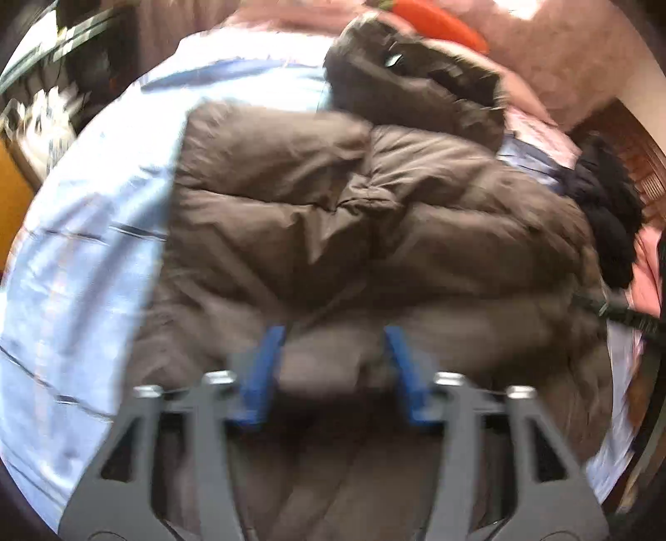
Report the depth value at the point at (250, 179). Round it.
About 17 centimeters.
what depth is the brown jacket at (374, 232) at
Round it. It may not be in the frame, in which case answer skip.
About 16 centimeters.
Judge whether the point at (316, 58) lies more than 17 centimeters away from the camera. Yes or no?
Yes.
